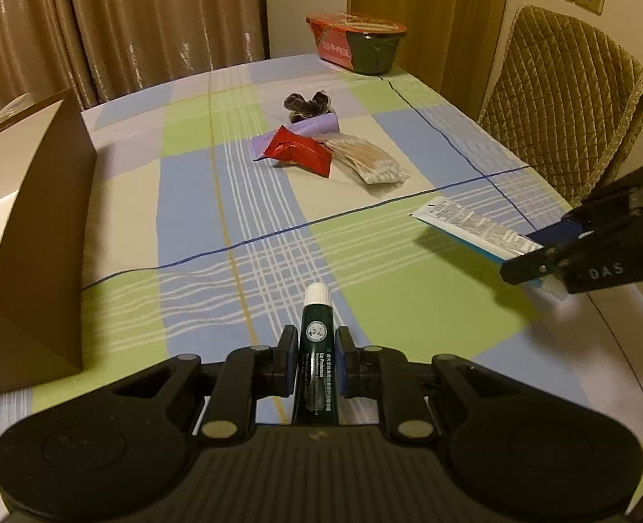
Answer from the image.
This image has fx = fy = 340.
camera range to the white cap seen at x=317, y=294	0.161m
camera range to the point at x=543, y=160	0.691m
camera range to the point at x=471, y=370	0.084m
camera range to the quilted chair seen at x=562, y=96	0.572m
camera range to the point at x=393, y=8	0.596m
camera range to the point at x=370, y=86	0.496m
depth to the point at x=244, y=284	0.268m
